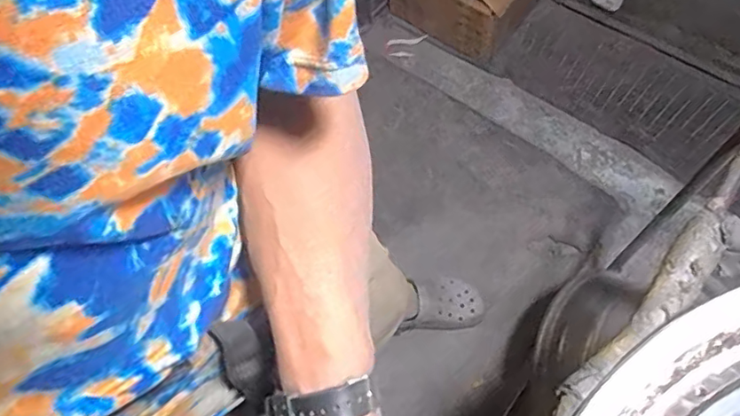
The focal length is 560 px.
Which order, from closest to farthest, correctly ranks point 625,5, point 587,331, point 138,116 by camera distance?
point 138,116 < point 587,331 < point 625,5

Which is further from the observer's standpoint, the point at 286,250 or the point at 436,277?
the point at 436,277

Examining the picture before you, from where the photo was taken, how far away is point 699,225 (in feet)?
1.75

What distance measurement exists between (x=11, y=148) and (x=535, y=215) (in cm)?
134.3

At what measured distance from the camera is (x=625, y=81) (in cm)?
160.0

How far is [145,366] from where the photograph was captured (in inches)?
12.77

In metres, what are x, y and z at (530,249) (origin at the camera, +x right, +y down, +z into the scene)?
(0.405, 0.104, 1.369)

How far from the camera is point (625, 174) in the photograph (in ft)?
4.68

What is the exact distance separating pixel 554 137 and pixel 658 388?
3.640 ft

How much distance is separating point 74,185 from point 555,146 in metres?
1.42

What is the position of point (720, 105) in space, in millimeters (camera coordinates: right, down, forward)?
(1026, -298, 1486)

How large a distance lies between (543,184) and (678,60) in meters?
0.62

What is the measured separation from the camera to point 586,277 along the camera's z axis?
3.429 feet

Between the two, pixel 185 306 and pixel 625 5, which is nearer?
pixel 185 306

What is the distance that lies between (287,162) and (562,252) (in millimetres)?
1165

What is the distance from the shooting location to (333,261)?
348mm

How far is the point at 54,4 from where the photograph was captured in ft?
0.51

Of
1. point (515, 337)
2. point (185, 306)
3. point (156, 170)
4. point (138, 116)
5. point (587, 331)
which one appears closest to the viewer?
point (138, 116)

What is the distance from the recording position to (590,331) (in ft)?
2.98

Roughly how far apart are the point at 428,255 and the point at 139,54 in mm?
1157

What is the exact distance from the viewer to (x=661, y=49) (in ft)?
5.13

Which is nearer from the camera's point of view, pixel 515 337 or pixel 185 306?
pixel 185 306

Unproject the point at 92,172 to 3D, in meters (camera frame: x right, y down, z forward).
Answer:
(-0.090, -0.013, 0.200)
